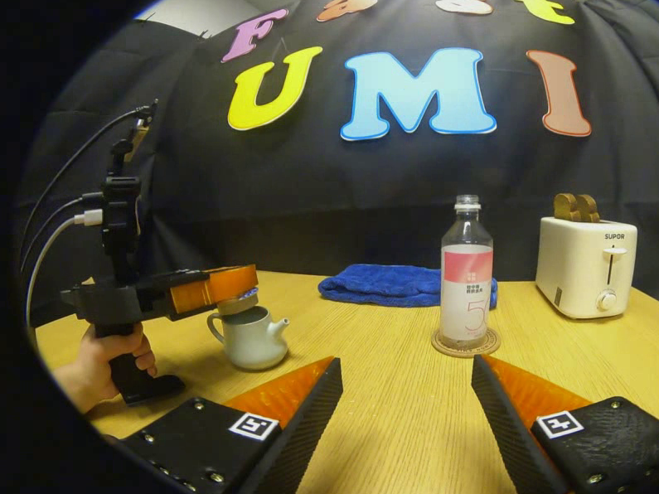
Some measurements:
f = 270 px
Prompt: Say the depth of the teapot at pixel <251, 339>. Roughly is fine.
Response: 10 inches

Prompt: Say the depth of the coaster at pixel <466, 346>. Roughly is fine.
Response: 10 inches

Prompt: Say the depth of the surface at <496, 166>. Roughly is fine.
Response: 18 inches

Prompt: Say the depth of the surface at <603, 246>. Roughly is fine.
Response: 8 inches

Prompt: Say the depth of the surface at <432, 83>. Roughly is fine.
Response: 19 inches

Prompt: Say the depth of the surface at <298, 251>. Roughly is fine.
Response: 27 inches

